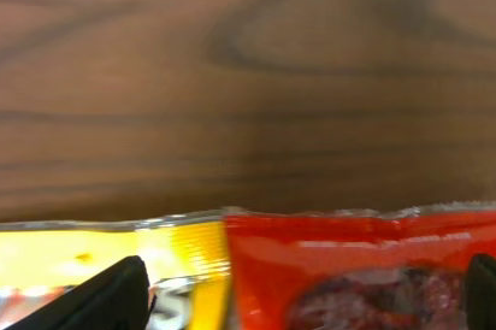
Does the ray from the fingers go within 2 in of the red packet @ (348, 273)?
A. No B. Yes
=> B
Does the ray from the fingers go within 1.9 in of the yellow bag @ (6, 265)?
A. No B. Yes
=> A
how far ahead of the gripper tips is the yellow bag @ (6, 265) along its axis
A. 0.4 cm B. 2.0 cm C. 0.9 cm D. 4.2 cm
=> D
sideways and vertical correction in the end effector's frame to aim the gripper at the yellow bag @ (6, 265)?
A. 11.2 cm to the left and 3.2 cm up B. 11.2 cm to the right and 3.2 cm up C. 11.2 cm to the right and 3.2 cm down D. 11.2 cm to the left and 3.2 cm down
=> D
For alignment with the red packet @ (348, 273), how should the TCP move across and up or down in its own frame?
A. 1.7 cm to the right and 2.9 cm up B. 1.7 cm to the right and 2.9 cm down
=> B
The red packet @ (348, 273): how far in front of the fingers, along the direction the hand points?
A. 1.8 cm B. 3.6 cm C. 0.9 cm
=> B
